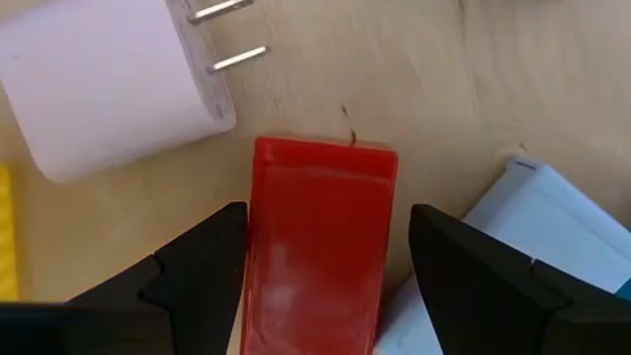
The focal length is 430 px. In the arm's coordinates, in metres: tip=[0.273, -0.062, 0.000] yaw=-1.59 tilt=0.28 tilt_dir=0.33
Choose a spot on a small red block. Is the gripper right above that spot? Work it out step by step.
Small red block: at (317, 254)
Where the gripper would land: (327, 220)
Gap right in the image ≈ -0.002 m
Gap up in the image ≈ -0.008 m
Image right, in the arm's axes = (cos(yaw), sin(yaw)) = (cos(-1.59), sin(-1.59)) = (-0.019, -1.000)
Image up, in the arm's axes = (-sin(yaw), cos(yaw)) = (1.000, -0.019)
Move = gap right · image right + gap up · image up = -0.002 · (-0.019, -1.000) + (-0.008) · (1.000, -0.019) = (-0.008, 0.002) m
Goal = tip + move = (0.273, -0.062) + (-0.008, 0.002) = (0.265, -0.060) m
Length of the move = √((-0.008)² + 0.002²) = 0.008 m
Lined up (within 0.02 m)? 0.008 < 0.02, so yes
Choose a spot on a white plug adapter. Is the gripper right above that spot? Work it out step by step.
White plug adapter: at (110, 65)
Where the gripper would land: (327, 220)
Gap right in the image ≈ -0.048 m
Gap up in the image ≈ 0.038 m
Image right, in the arm's axes = (cos(yaw), sin(yaw)) = (cos(-1.59), sin(-1.59)) = (-0.019, -1.000)
Image up, in the arm's axes = (-sin(yaw), cos(yaw)) = (1.000, -0.019)
Move = gap right · image right + gap up · image up = -0.048 · (-0.019, -1.000) + 0.038 · (1.000, -0.019) = (0.039, 0.047) m
Goal = tip + move = (0.273, -0.062) + (0.039, 0.047) = (0.312, -0.015) m
Length of the move = √(0.039² + 0.047²) = 0.061 m
Lined up (within 0.02 m)? 0.061 ≥ 0.02, so no
